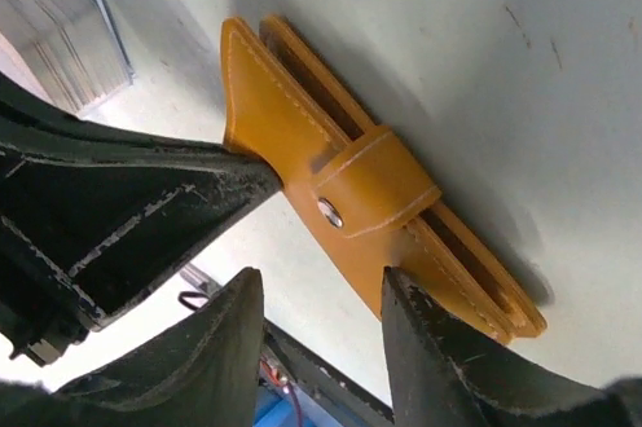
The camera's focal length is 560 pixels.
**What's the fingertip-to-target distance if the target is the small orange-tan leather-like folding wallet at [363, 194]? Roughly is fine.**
3 centimeters

